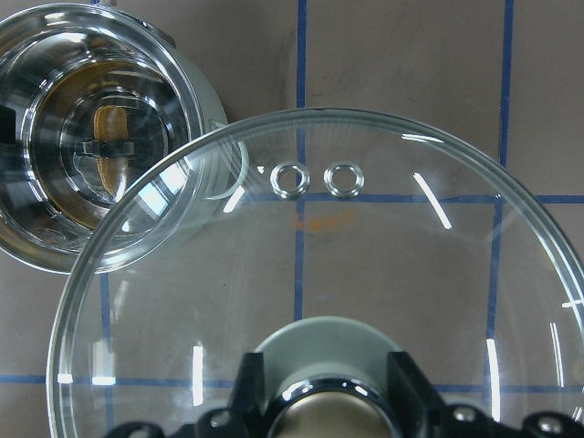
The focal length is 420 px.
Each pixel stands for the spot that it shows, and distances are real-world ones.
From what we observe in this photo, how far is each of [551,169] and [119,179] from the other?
49.4cm

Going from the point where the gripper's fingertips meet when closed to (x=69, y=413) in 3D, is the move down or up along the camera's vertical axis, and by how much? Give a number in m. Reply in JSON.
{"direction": "down", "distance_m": 0.026}

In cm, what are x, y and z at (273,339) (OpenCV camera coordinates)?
(-0.9, 4.5, 15.2)

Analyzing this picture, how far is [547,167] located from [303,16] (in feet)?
1.10

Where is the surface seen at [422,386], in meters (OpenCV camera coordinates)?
(0.037, 0.051, 0.127)

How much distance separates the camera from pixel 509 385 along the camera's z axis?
0.52 meters

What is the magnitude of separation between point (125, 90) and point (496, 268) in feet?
1.53

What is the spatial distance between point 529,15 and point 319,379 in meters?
0.51

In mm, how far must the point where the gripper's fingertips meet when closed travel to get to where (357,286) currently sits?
351

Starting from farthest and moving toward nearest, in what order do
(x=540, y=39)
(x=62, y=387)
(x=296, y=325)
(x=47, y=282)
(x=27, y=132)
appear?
1. (x=47, y=282)
2. (x=540, y=39)
3. (x=27, y=132)
4. (x=62, y=387)
5. (x=296, y=325)

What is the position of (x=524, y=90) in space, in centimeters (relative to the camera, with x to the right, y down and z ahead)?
(26.2, -14.5, 48.6)

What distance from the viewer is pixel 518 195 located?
7.29 inches

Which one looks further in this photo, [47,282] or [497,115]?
[47,282]

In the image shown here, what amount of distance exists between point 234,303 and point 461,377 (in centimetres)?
31.6

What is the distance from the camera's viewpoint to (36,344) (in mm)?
535

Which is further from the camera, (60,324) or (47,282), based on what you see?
(47,282)

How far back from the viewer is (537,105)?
1.598 feet

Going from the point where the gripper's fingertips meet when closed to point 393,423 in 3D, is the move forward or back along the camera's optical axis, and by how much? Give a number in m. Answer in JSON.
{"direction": "back", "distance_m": 0.036}

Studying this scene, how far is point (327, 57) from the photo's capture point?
1.600 ft

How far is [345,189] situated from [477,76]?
0.35 meters

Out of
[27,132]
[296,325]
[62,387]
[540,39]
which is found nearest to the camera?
[296,325]

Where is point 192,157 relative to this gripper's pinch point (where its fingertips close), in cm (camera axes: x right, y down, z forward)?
(-5.9, -8.7, 3.1)

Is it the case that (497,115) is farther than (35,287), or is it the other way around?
(35,287)

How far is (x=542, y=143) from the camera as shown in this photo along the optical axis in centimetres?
49.1

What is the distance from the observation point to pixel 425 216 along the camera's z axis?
0.48 metres

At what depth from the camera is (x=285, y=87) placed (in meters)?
0.49

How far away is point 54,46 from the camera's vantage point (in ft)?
1.29
